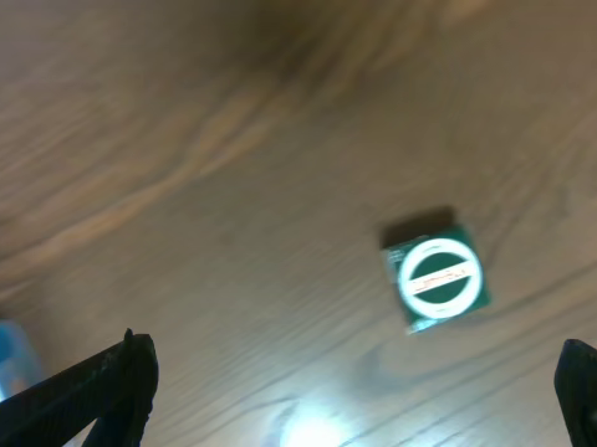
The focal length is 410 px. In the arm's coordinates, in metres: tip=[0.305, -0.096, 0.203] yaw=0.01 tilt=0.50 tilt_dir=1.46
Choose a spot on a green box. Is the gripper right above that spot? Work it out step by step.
Green box: at (432, 262)
Going straight down, the gripper lands at: (338, 287)
Offset right in the picture ≈ 0.065 m
Offset up in the picture ≈ 0.020 m
Picture right, in the arm's axes = (cos(yaw), sin(yaw)) = (cos(0.01), sin(0.01)) = (1.000, 0.010)
Picture up, in the arm's axes = (-sin(yaw), cos(yaw)) = (-0.010, 1.000)
Move = offset right × picture right + offset up × picture up = 0.065 × (1.000, 0.010) + 0.020 × (-0.010, 1.000) = (0.065, 0.021) m
Target = tip + move = (0.305, -0.096) + (0.065, 0.021) = (0.370, -0.075) m
Distance to move = √(0.065² + 0.021²) = 0.068 m
Lined up (within 0.02 m)? 0.068 ≥ 0.02, so no
